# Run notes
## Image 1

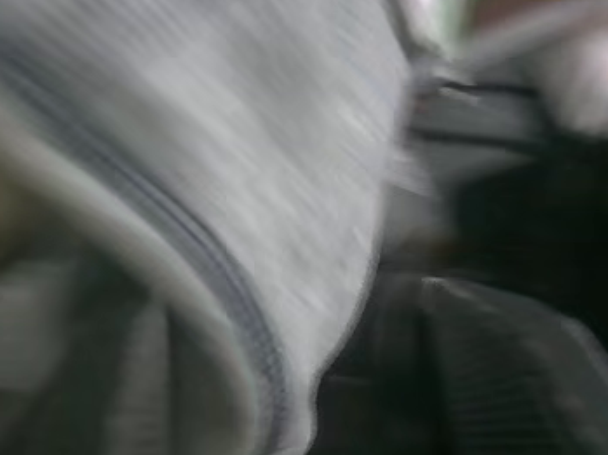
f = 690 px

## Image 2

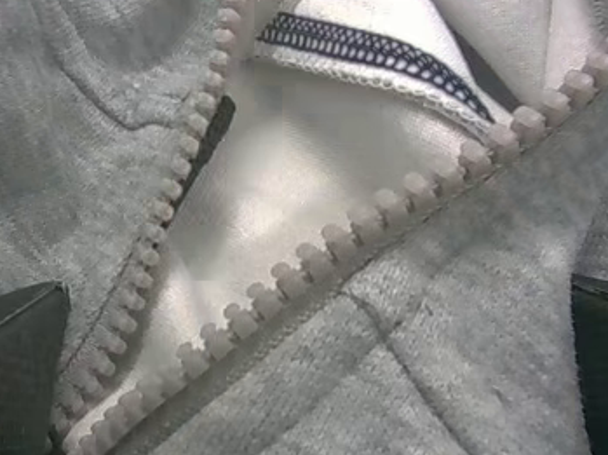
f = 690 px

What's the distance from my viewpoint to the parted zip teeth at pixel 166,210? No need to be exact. 95 mm
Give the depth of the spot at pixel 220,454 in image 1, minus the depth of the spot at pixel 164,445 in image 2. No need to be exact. 28 mm
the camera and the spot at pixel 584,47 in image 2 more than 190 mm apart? no
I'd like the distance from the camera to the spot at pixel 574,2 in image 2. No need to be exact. 103 mm
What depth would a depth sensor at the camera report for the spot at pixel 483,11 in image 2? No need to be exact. 104 mm
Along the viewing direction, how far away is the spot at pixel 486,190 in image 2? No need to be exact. 89 mm
